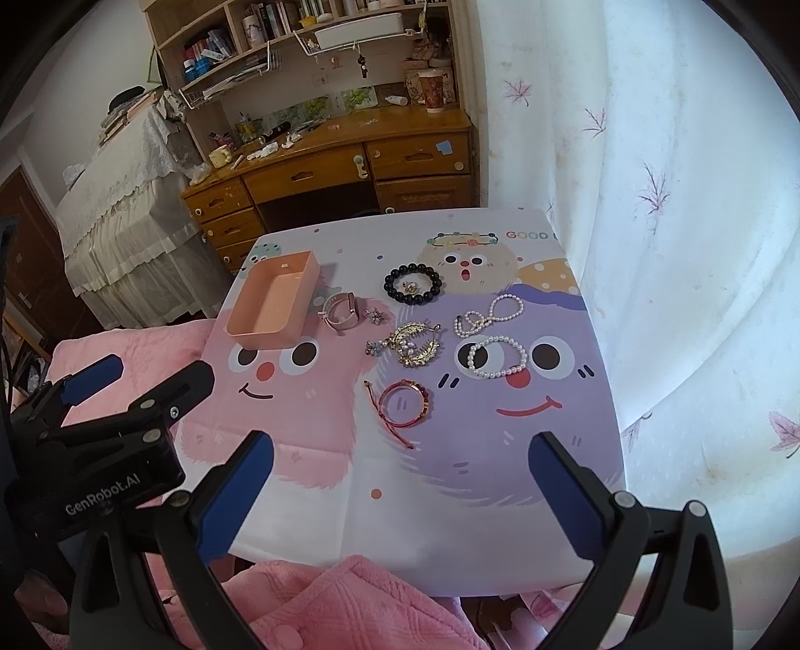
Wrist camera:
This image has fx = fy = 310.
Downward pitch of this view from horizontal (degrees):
52
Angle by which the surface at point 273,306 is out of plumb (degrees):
89
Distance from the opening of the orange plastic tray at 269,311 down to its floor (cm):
4.3
